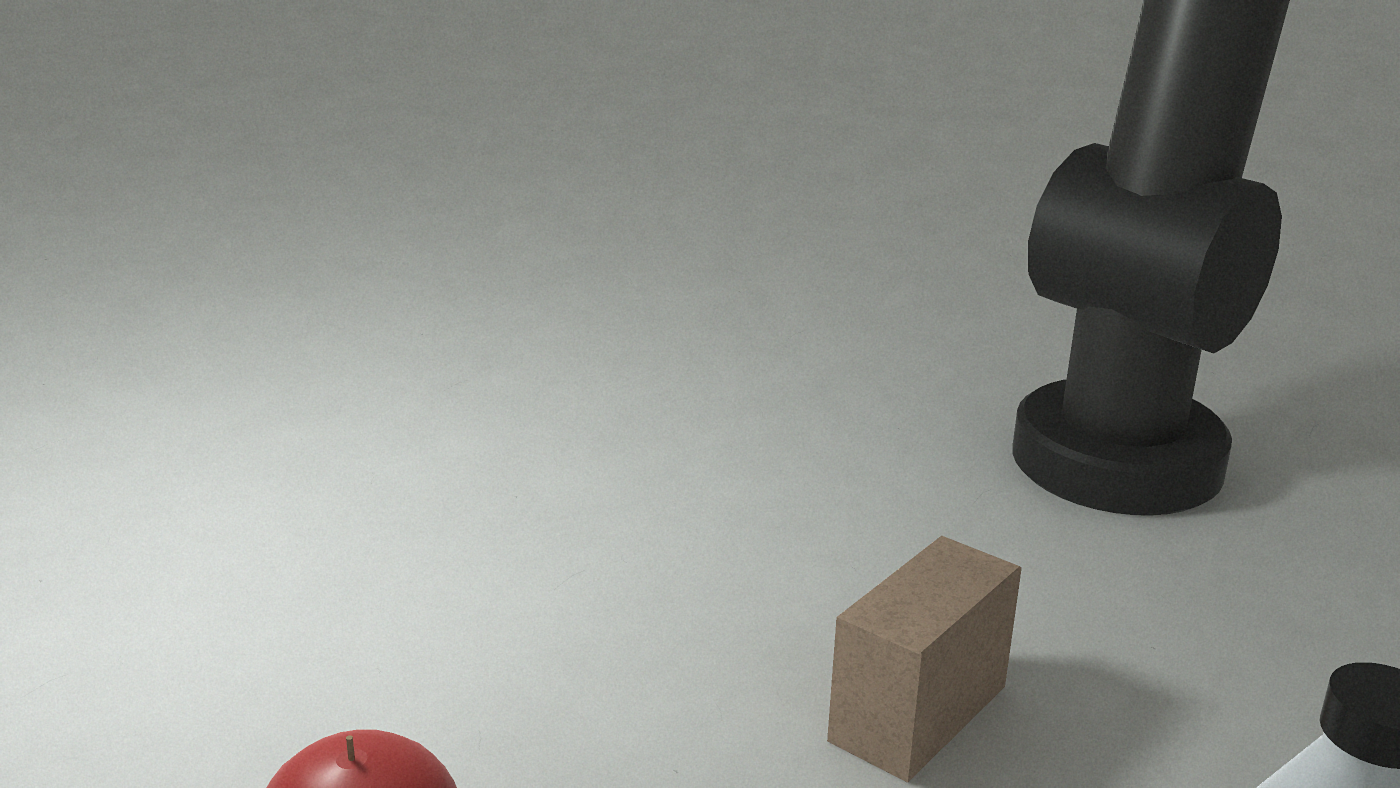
Not the pixel distance, the real one: how far is the point at x=1038, y=407 from the point at x=1217, y=493? A rough figure will do.
=> 0.12 m
Find the distance between the box @ x=921, y=655 and the camera. A rough figure will do.
=> 0.61 m
What's the depth of the point at x=1042, y=610 in this frame? A rough figure will do.
=> 0.77 m
distance from camera to the point at x=643, y=94? A rough figure will do.
=> 1.80 m
